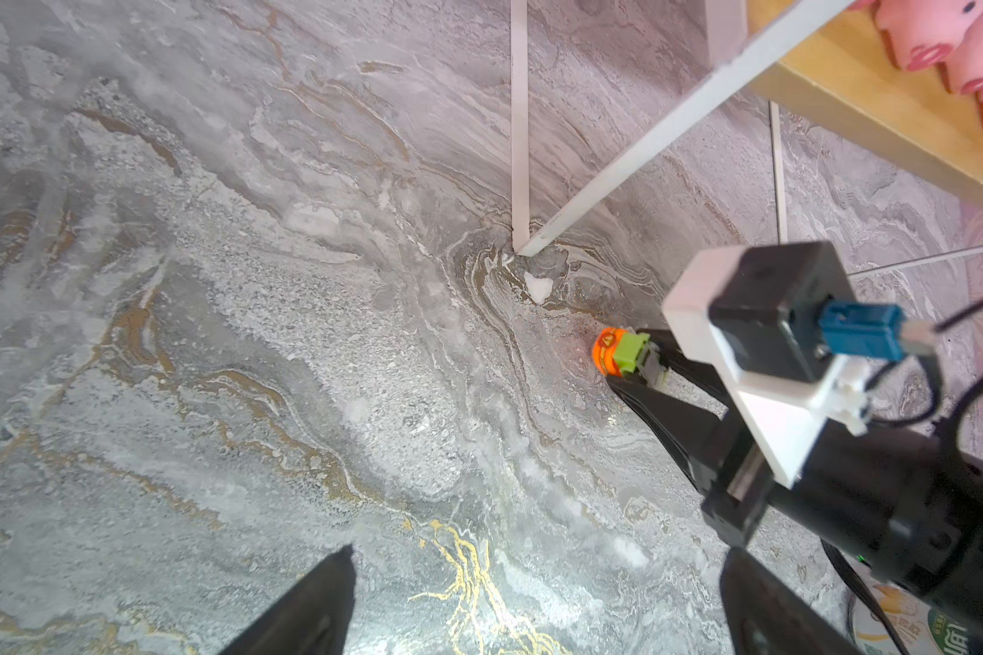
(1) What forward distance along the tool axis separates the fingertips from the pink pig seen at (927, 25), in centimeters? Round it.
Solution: 11 centimeters
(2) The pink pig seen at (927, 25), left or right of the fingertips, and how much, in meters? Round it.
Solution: 0.13 meters right
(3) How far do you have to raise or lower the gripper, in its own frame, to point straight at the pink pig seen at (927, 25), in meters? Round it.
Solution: 0.12 meters up
